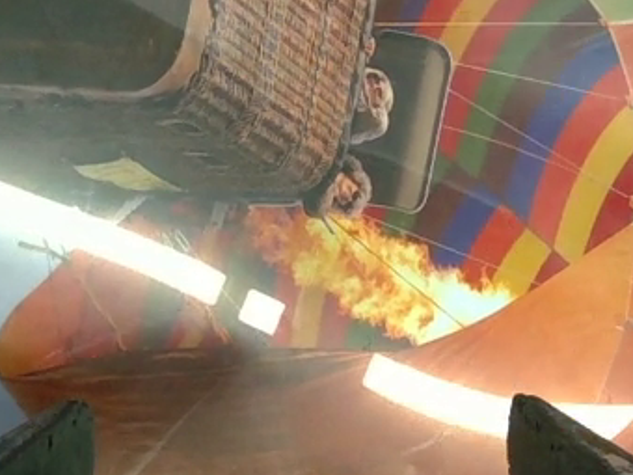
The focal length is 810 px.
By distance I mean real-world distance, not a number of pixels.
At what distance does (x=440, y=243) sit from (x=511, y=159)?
34mm

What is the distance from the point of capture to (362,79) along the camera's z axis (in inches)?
7.35

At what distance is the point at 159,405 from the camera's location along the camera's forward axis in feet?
0.522

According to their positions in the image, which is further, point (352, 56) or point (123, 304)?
point (352, 56)

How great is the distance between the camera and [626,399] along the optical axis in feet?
0.844

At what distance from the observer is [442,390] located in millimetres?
207

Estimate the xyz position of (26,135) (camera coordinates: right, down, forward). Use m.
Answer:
(-0.051, -0.018, 0.142)

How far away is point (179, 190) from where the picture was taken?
16.0cm

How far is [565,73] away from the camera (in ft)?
0.752

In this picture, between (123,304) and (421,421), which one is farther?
(421,421)

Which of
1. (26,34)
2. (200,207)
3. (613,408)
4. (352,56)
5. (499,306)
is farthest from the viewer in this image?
(613,408)

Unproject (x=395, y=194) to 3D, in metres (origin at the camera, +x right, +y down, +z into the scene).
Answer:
(0.019, -0.010, 0.194)

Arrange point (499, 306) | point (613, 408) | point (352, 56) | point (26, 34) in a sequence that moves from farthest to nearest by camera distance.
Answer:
1. point (613, 408)
2. point (499, 306)
3. point (352, 56)
4. point (26, 34)

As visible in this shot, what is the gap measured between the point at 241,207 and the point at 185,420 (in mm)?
45

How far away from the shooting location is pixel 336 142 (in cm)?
18.3

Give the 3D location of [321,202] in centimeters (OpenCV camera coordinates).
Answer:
(0.1, -0.8, 18.1)

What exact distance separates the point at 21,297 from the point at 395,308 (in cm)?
9.0

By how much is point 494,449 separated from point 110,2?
0.496 feet

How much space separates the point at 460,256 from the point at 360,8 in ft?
0.217

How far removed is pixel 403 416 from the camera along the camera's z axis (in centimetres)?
19.9

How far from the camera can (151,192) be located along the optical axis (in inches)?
6.16

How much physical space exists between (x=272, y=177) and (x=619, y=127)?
0.408ft

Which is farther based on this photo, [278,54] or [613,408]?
[613,408]
